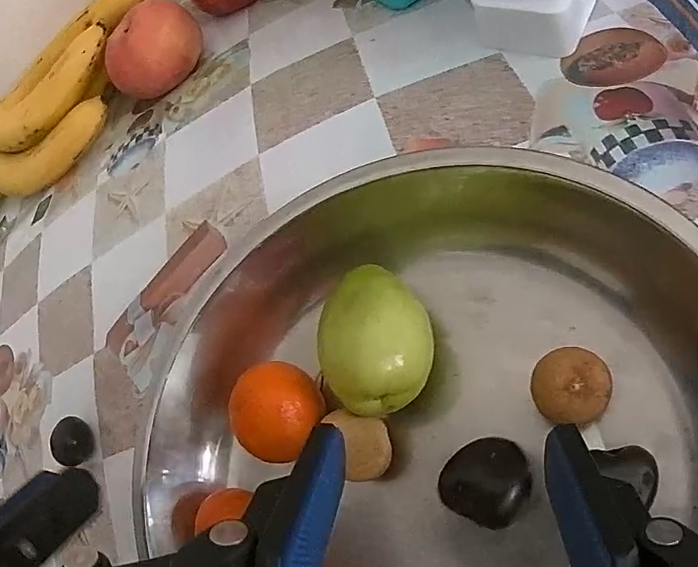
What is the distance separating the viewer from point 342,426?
160mm

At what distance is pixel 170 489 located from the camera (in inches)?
7.17

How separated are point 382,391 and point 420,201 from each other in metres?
0.070

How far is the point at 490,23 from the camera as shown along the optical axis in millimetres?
211

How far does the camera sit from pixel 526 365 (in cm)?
16.3

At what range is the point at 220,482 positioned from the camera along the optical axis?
0.193 meters

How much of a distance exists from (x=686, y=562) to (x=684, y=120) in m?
0.180

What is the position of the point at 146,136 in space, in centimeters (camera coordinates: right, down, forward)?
(-14.0, -9.8, 31.6)

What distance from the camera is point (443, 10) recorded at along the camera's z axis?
0.249 meters

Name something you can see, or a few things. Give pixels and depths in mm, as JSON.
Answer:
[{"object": "white block", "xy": [537, 19], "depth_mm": 192}, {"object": "green pear", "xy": [375, 340], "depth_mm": 154}, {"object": "small brown fruit", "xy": [572, 386], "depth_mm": 134}]

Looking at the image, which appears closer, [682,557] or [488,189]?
[682,557]

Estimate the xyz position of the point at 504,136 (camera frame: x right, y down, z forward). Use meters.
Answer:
(0.064, -0.063, 0.201)

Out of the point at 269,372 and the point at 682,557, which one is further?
the point at 269,372

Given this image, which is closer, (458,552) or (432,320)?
(458,552)

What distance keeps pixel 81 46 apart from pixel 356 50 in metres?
0.215

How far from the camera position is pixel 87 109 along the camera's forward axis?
0.332 m

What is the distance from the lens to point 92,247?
298mm

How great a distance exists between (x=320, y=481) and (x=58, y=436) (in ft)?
0.675
